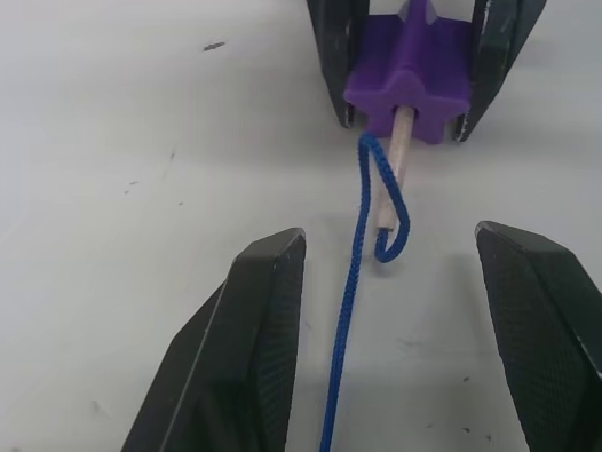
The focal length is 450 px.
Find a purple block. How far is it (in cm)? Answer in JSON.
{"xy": [413, 61], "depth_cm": 11.3}
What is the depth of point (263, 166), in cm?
13.0
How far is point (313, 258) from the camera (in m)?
0.115
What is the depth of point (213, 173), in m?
0.130
